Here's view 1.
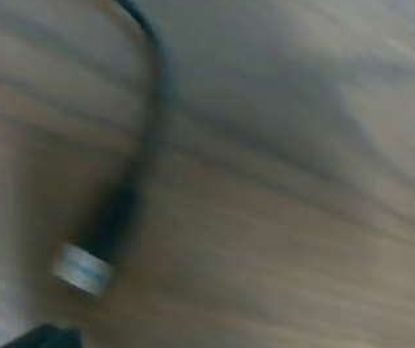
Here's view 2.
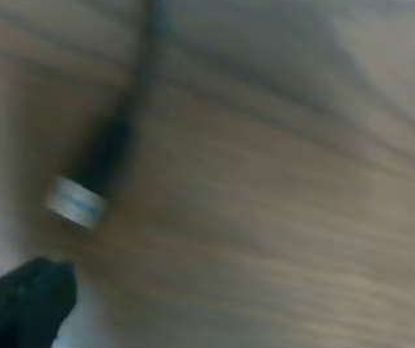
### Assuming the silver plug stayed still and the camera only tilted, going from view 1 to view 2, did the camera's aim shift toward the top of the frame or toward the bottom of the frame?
toward the bottom of the frame

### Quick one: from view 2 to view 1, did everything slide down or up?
down

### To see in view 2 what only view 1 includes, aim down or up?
up

